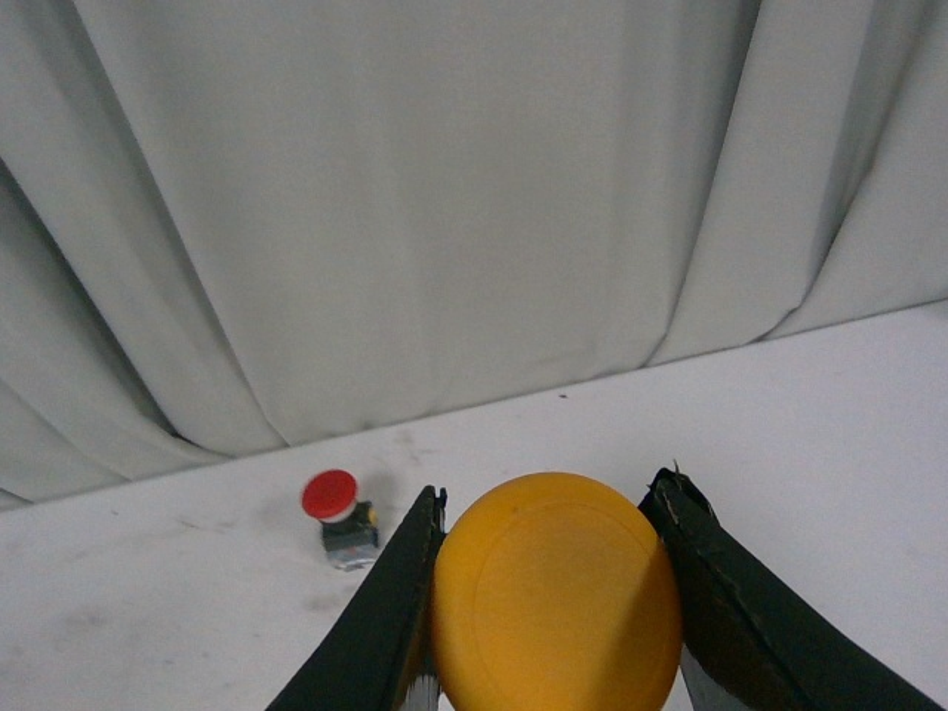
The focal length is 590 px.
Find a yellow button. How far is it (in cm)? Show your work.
Position in the image: (557, 615)
Edges: (434, 591), (676, 591)
Span in pixels = 676 - 434 = 242 px
True span: about 3.3 cm
Depth = focal length * true span / span in pixels = 590 * 3.3 / 242 = 8.0 cm
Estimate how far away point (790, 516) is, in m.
0.43
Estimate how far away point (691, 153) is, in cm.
37.1
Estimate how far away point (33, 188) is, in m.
0.31
